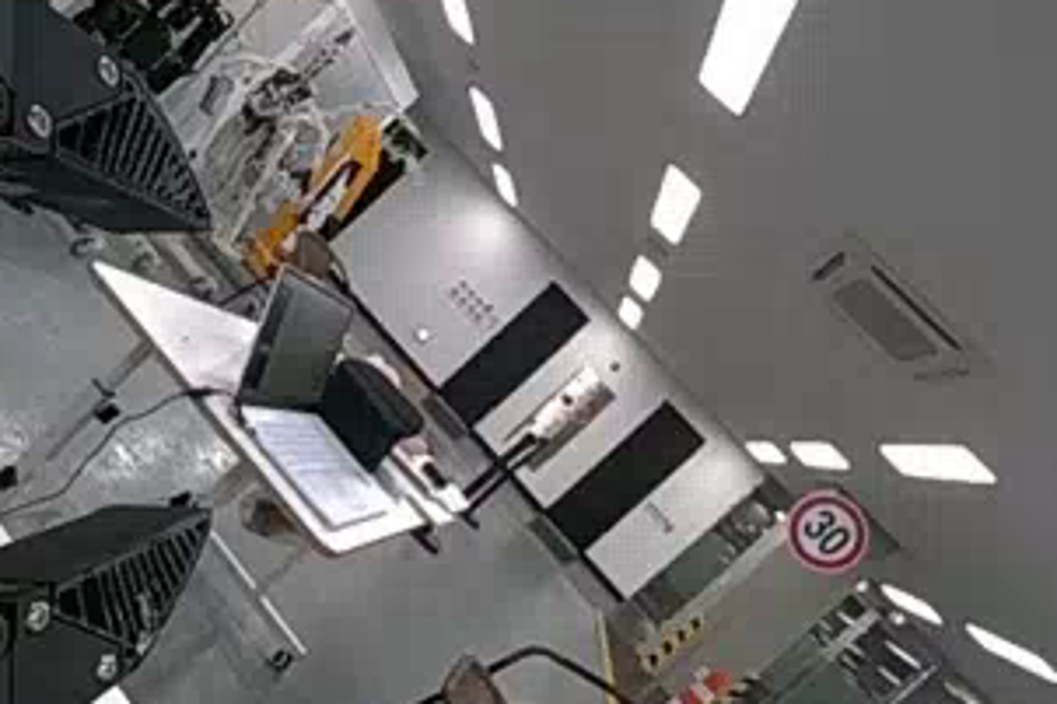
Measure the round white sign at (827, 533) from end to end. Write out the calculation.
Actual size ≈ 47.1 cm
Edge pixels: (827, 492), (827, 572)
Apparent size = 572 - 492 = 80 px
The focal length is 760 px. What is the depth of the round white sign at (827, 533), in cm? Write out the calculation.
Depth = focal length · actual size / apparent size = 760 · 47.1 / 80 = 447.4 cm
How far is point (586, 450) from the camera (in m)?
9.37
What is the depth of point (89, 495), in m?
2.08
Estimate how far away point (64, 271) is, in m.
3.12
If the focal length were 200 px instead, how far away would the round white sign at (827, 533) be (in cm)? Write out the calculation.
Depth = focal length · actual size / apparent size = 200 · 47.1 / 80 = 117.8 cm
